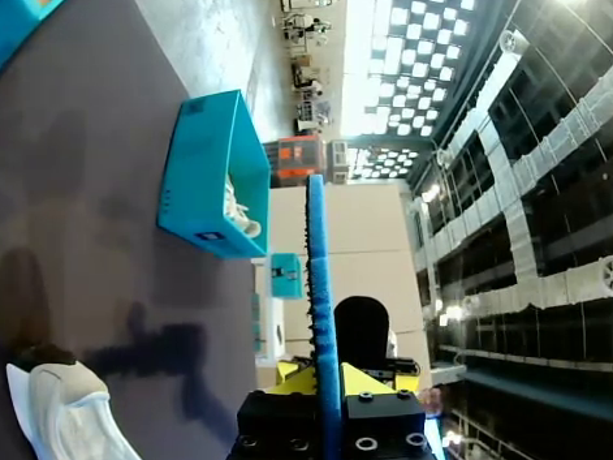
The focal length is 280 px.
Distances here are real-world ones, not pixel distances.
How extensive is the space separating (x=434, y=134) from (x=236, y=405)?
929.7 centimetres

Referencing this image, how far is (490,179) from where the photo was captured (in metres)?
5.635

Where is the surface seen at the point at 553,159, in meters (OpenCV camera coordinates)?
(4.407, -1.470, 3.384)

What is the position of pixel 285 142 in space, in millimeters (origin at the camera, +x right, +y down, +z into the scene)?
(-360, -1434, 4369)

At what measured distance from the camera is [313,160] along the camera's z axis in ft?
14.041

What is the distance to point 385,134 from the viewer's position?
26.757 ft

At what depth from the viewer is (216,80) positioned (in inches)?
104.30

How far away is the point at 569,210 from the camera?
3313mm

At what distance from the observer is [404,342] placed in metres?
2.058

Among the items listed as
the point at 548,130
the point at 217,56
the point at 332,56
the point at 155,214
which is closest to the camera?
the point at 155,214

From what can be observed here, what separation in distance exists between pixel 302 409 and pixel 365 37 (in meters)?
7.532

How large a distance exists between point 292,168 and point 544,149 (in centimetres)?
473.3

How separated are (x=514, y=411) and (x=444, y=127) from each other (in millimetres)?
8229

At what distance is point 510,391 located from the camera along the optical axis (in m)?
3.733

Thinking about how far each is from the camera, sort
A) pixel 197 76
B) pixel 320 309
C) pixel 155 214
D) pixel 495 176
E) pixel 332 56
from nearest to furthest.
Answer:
pixel 320 309, pixel 155 214, pixel 197 76, pixel 495 176, pixel 332 56

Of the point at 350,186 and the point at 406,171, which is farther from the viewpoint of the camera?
the point at 406,171

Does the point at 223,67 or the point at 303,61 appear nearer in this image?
the point at 223,67

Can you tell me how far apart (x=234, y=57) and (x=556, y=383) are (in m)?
7.566

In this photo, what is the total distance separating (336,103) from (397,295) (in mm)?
6704

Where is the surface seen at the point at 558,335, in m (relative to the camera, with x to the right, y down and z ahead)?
(4.638, 1.828, 3.181)

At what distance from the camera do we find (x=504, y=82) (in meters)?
4.377

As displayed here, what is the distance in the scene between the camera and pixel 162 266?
46.9cm

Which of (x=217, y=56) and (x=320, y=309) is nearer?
(x=320, y=309)
